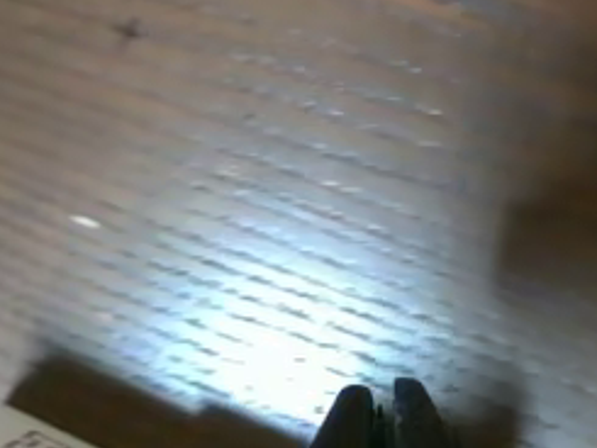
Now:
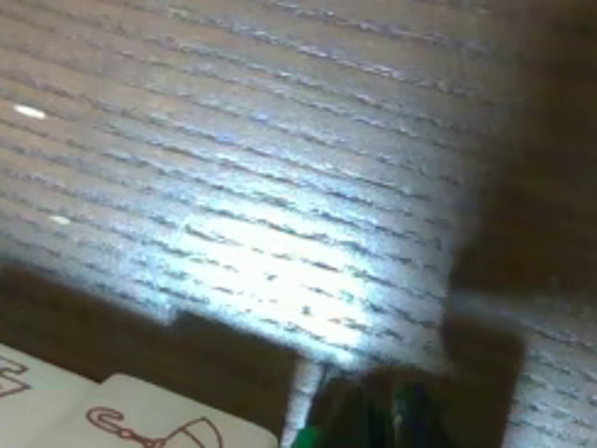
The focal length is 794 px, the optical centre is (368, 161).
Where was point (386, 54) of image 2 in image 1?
[397, 193]
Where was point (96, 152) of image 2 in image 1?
[141, 260]
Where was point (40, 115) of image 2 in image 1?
[94, 225]
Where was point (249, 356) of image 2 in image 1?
[267, 447]
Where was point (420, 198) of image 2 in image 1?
[422, 318]
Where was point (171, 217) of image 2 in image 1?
[204, 321]
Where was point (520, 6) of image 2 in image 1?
[513, 159]
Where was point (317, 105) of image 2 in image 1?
[337, 232]
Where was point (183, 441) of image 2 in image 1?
out of view
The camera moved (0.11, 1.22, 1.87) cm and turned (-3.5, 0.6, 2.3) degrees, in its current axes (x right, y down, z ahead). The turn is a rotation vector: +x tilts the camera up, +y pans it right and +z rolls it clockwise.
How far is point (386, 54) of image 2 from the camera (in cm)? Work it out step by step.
Same point in image 1: (397, 193)
Lens distortion: small
With the camera's turn undone = (397, 193) rotated by (3.5, -0.6, -2.3) degrees = (389, 143)
Shift in y = 143 - 54 = 89 px
Pixels from centre = 143 - 161 = -18 px
Depth = (focal length * move down - pixels from centre * move ahead) / shift = (794 * 1.22 - (-18) * 1.87) / 89 = (968.68 - (-33.66)) / 89 = 1002.34 / 89 = 11.3 cm
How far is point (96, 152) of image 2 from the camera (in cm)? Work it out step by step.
Same point in image 1: (141, 260)
Lens distortion: small
With the camera's turn undone = (141, 260) rotated by (3.5, -0.6, -2.3) degrees = (137, 220)
Shift in y = 220 - 152 = 68 px
Pixels from centre = 220 - 161 = 59 px
Depth = (focal length * move down - pixels from centre * move ahead) / shift = (794 * 1.22 - 59 * 1.87) / 68 = (968.68 - 110.33) / 68 = 858.35 / 68 = 12.6 cm
